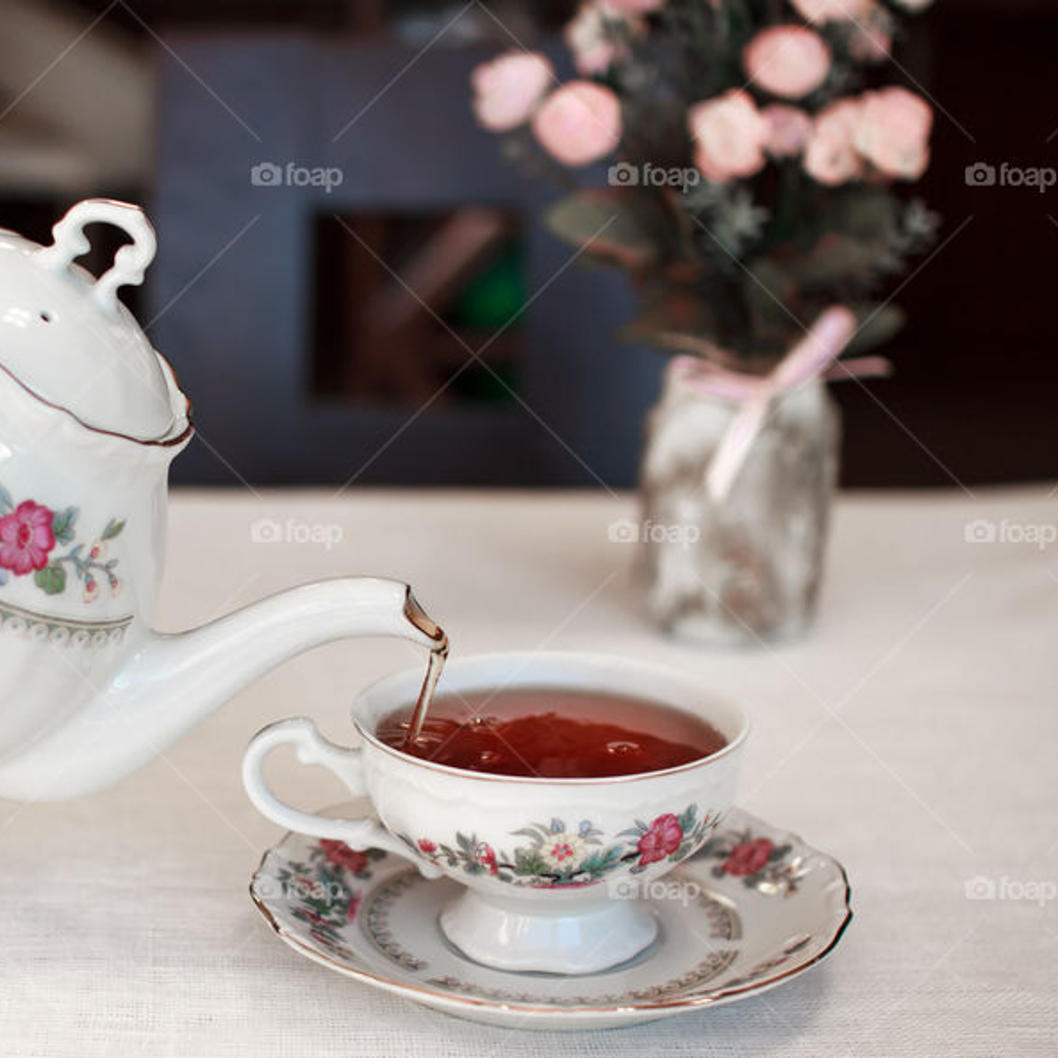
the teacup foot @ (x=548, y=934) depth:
0.63 meters
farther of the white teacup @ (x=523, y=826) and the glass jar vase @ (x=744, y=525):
the glass jar vase
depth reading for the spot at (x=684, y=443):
0.94 meters
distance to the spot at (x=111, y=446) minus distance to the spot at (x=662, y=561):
-0.32 meters
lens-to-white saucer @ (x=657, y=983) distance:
0.61 meters
